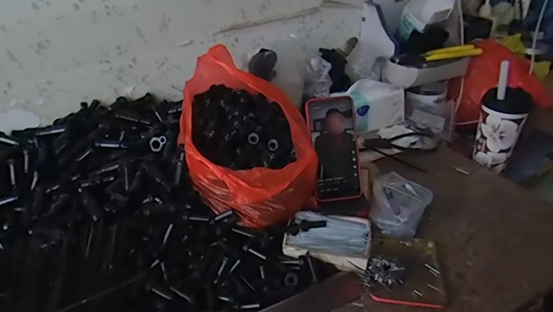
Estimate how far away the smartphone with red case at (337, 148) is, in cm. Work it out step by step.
Edge pixels: (328, 97), (339, 200)
Real span ≈ 16.5 cm
Apparent span = √((339 - 328)² + (200 - 97)²) = 104 px
Focal length ≈ 390 px
Depth = focal length × real span / apparent span = 390 × 16.5 / 104 = 61.9 cm
